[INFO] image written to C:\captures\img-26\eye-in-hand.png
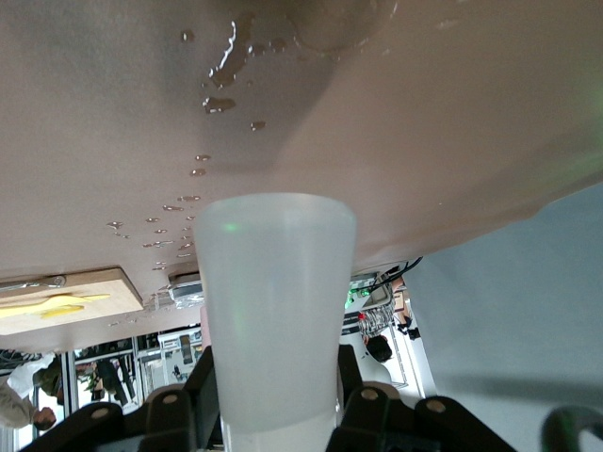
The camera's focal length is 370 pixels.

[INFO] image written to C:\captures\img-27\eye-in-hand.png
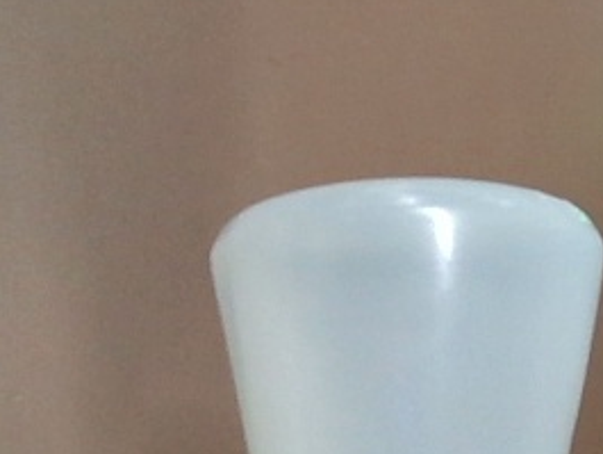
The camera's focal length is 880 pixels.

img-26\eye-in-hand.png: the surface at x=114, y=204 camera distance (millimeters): 290
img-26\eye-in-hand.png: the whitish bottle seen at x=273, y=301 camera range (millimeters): 126
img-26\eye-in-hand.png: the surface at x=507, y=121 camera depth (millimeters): 303
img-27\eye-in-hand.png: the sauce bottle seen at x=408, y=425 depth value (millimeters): 124
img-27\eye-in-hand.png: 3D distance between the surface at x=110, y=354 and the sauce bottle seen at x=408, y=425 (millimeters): 237
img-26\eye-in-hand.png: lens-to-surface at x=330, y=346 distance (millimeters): 137
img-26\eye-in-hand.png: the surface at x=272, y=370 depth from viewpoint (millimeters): 126
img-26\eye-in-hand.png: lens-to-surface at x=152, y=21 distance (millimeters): 141
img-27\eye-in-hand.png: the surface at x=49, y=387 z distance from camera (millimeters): 334
